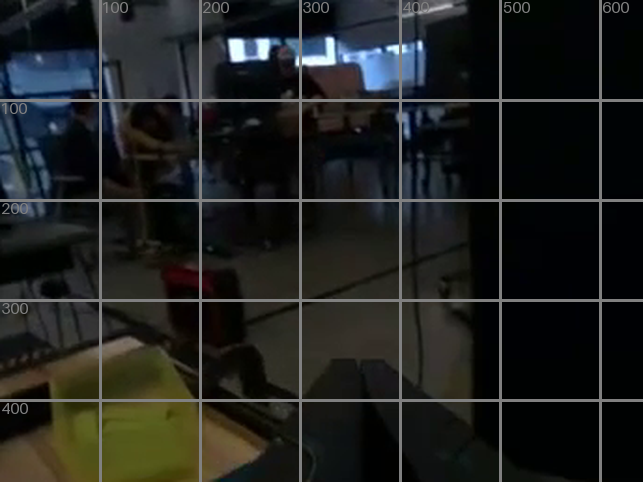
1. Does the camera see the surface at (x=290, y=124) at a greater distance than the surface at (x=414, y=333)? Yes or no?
Yes.
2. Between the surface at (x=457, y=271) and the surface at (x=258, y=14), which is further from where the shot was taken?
The surface at (x=258, y=14).
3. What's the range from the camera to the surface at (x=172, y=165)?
475 centimetres.
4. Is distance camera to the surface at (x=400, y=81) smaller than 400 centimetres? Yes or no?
No.
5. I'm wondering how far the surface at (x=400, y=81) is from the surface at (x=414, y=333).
316 centimetres.
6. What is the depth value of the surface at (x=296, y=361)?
274 centimetres.
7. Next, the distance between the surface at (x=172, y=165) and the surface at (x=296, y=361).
253 centimetres.
